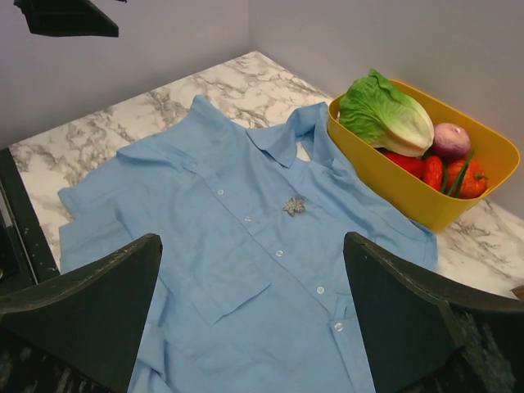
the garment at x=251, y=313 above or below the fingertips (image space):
below
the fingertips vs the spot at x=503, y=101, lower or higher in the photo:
lower
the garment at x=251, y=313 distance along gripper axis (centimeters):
9.4
